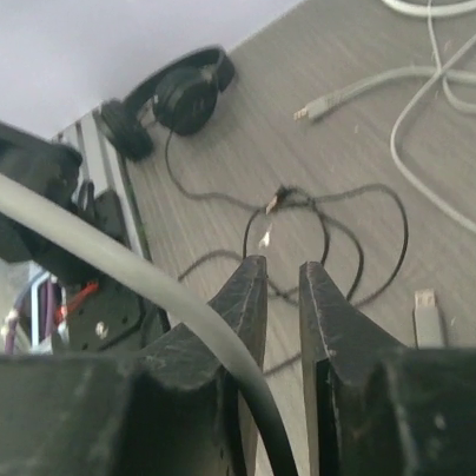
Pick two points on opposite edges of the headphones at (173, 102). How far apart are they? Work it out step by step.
Physical span ≈ 15.9 cm
Edge pixels: (110, 141), (233, 67)
Span in the image = sqrt((233 - 110)^2 + (141 - 67)^2) = 144 px
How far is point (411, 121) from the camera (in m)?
0.426
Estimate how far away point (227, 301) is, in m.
0.108
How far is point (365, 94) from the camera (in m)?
0.475
